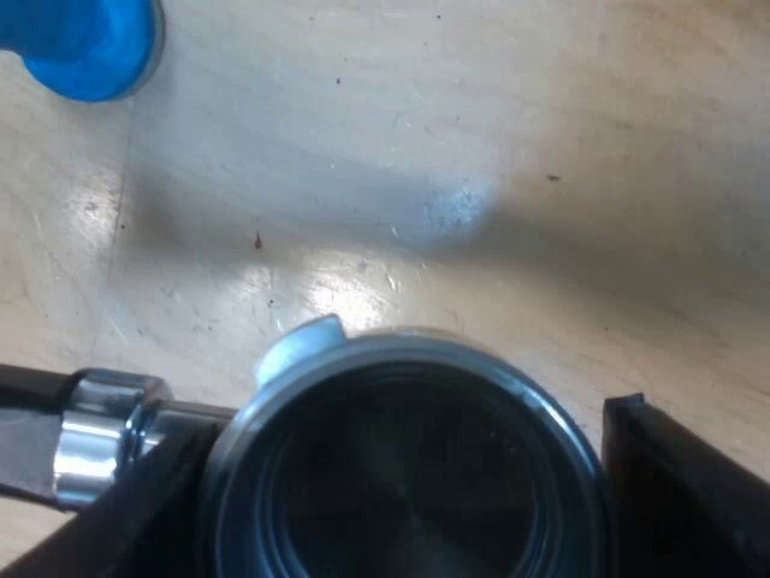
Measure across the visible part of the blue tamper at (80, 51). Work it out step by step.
Real span ≈ 4.8 cm
Endpoints: (9, 51), (161, 51)
Span in the image = 161 - 9 = 152 px
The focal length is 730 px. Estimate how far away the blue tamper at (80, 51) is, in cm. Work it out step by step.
Distance = focal length × real span / span in the image = 730 × 4.8 / 152 = 23.1 cm
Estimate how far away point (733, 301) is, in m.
0.23
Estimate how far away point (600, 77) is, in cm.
22.3
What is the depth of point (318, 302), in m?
0.26
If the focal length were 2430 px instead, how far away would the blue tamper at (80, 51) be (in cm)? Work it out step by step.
Distance = focal length × real span / span in the image = 2430 × 4.8 / 152 = 76.7 cm
